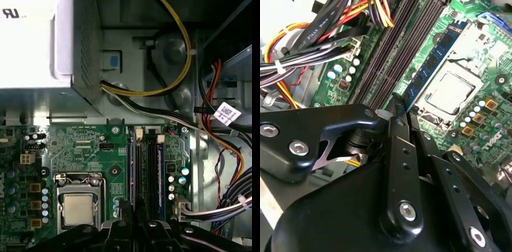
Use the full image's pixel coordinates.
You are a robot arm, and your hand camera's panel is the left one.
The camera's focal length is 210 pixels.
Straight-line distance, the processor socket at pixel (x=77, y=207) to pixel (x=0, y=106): 5.0 in.
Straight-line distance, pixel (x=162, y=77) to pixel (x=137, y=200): 5.5 in.
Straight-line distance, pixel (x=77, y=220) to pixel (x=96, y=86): 5.5 in.
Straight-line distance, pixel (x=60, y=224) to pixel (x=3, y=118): 5.1 in.
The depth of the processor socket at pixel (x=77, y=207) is 8.2 in.
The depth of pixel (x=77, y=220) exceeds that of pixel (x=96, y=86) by 1.9 in.
